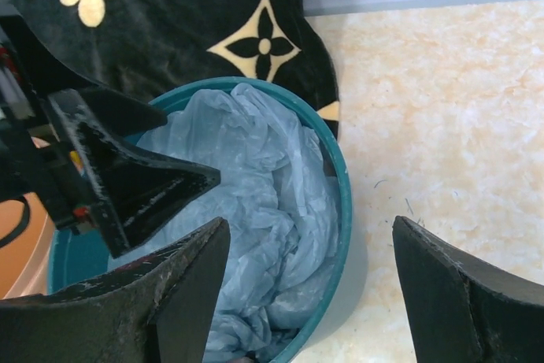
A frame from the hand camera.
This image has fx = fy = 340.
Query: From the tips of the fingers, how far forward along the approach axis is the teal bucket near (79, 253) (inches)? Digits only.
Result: 2.1
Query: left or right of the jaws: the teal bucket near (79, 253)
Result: left
